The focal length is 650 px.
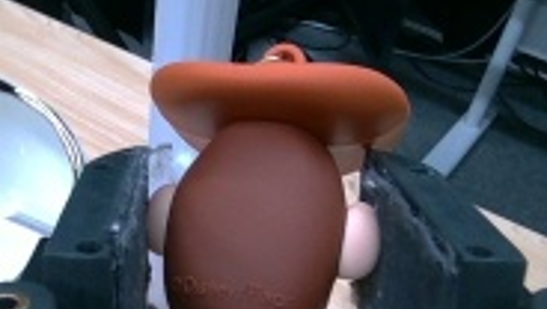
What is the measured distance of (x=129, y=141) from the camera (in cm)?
49.5

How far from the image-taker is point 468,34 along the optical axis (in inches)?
77.73

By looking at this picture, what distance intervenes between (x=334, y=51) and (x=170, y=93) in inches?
73.85

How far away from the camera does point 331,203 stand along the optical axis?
0.308 ft

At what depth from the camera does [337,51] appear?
194.1cm

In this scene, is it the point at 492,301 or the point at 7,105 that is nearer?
the point at 492,301

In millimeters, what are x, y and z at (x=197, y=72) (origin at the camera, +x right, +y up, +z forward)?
(-11, 12, 93)

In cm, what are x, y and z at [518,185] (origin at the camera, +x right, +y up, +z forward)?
(57.1, -7.6, 159.1)

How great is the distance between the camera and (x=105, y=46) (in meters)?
0.601

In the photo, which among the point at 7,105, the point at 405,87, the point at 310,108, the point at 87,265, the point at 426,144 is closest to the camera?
the point at 87,265

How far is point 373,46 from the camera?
1.892m

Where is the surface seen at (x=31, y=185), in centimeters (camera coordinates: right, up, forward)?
(-13.8, -1.8, 35.4)

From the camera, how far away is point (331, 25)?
204.7 cm

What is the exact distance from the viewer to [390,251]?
9.4cm

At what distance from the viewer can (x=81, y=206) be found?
0.082m

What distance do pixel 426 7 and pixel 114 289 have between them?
2.091m

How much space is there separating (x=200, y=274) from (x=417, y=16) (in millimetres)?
2092

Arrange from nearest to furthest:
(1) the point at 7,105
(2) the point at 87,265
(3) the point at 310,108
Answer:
(2) the point at 87,265 < (3) the point at 310,108 < (1) the point at 7,105

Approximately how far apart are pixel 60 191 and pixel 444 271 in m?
0.298

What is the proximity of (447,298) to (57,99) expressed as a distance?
0.492 m

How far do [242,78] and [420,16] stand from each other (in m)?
2.076

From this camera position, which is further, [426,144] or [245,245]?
[426,144]

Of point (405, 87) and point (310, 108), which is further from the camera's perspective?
point (405, 87)
